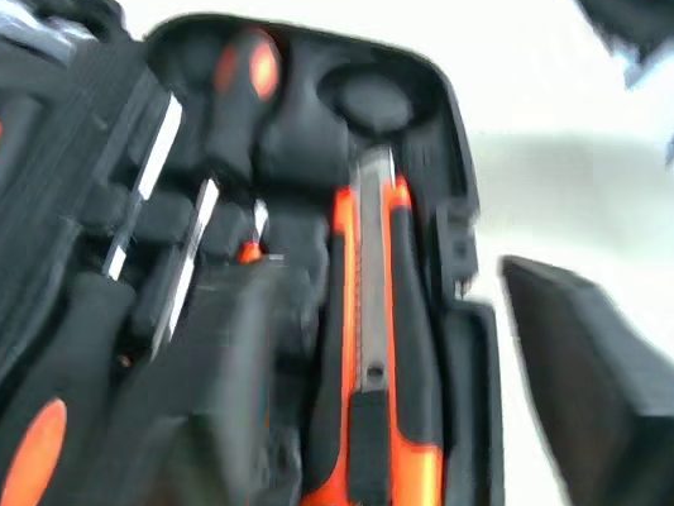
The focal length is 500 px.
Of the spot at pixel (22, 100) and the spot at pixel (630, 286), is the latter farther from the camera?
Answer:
yes
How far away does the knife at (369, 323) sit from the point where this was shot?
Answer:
15.8 cm
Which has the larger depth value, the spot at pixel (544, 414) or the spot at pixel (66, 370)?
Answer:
the spot at pixel (66, 370)
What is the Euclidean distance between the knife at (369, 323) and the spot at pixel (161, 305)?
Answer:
6.3 cm
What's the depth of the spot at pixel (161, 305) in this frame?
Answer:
14.9 cm
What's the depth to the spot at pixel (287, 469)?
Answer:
13.1 cm
